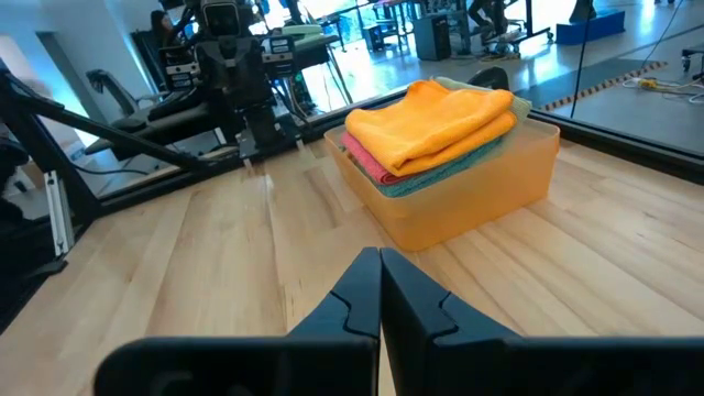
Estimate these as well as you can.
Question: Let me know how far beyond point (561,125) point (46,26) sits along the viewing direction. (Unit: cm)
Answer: by 337.1 cm

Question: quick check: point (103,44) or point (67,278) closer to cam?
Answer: Point (67,278) is nearer the lens.

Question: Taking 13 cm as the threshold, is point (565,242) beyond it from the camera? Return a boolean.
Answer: True

